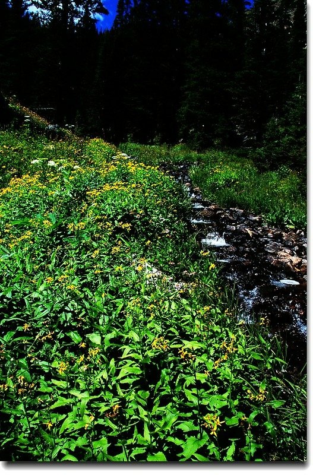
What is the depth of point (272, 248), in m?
5.344
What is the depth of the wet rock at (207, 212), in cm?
690.6
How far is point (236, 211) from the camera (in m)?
7.402
